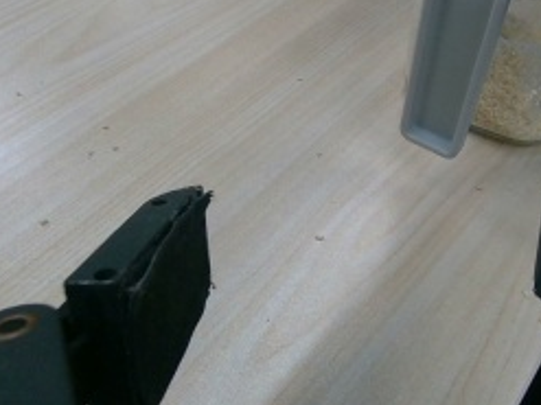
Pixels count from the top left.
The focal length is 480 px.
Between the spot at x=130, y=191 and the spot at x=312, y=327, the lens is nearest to the spot at x=312, y=327.
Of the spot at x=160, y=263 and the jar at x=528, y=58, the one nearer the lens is the spot at x=160, y=263.
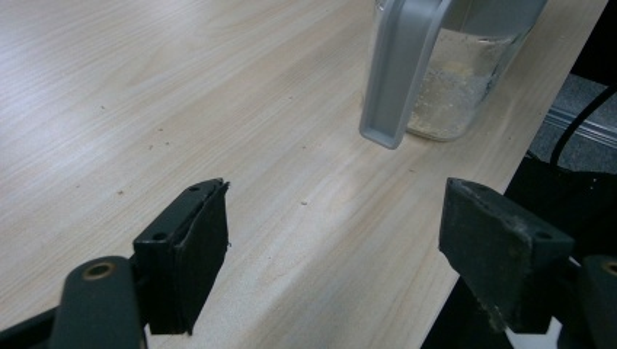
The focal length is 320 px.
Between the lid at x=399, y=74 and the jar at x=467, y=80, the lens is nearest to the lid.
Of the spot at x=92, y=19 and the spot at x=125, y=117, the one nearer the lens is the spot at x=125, y=117.
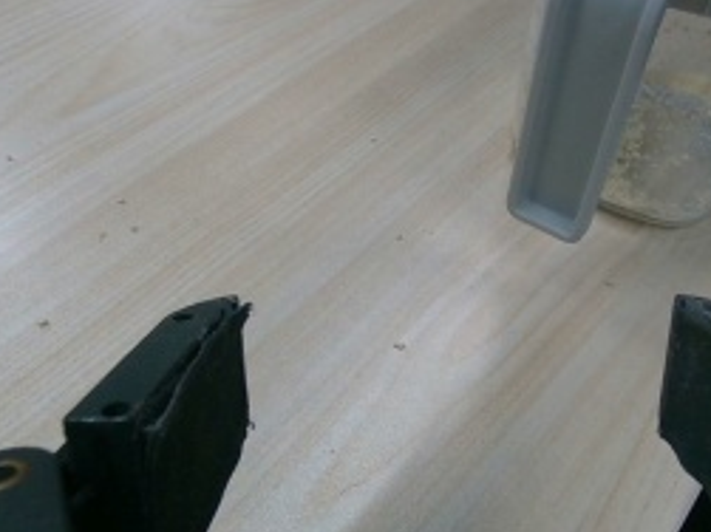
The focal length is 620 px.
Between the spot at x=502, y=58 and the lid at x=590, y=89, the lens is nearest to the lid at x=590, y=89.
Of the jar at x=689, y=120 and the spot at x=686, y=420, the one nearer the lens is the spot at x=686, y=420.
